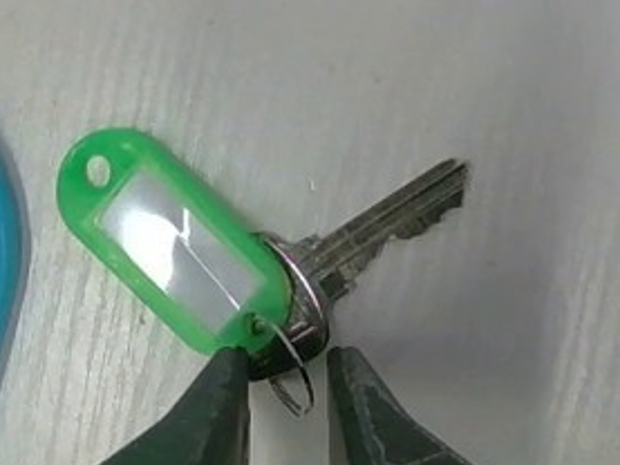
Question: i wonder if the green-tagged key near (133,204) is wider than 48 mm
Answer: Nope.

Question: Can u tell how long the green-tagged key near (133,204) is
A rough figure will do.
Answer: 49 mm.

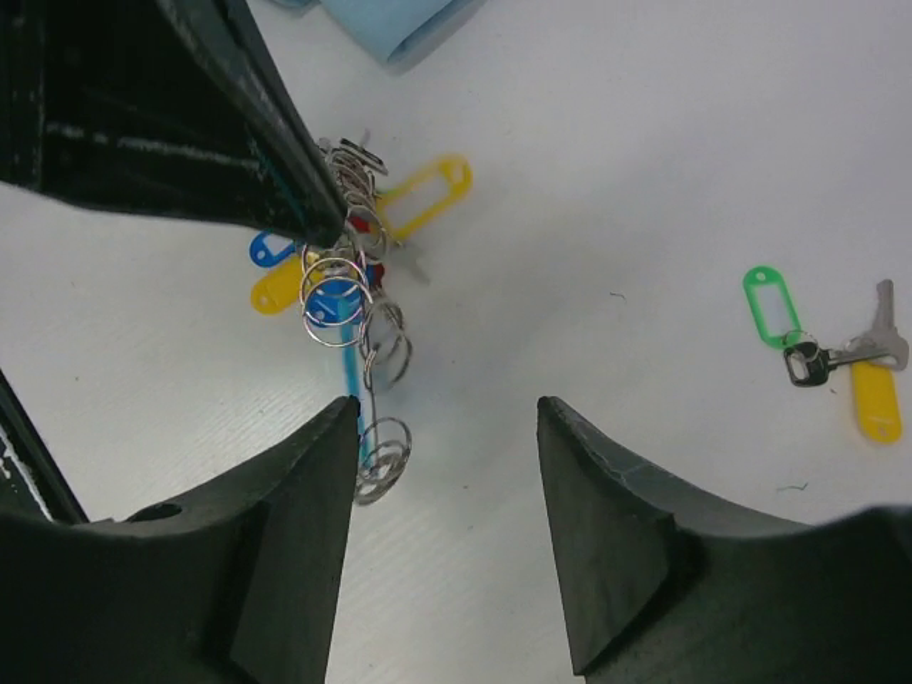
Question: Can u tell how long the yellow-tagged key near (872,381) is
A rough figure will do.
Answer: 43 mm.

